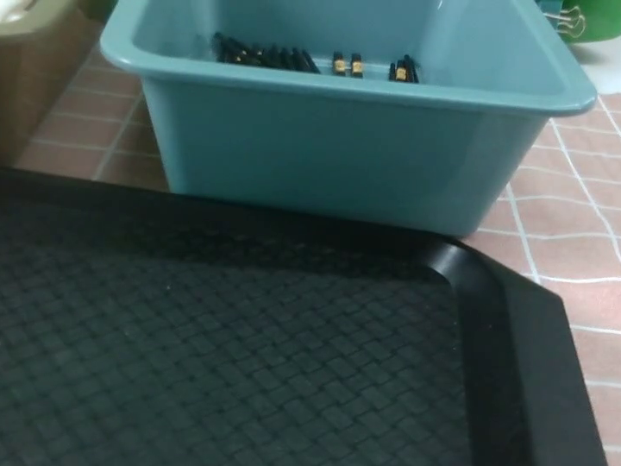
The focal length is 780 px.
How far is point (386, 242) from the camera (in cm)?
39.6
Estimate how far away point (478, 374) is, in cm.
32.4
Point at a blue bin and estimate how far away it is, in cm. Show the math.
Location: (337, 146)
Edge pixels: (151, 119), (548, 119)
Size in the image = 548 − 151 = 397 px
Physical size ≈ 18.5 cm
Distance from the camera = focal length × physical size / size in the image = 780 × 18.5 / 397 = 36.3 cm
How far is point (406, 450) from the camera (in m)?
0.295
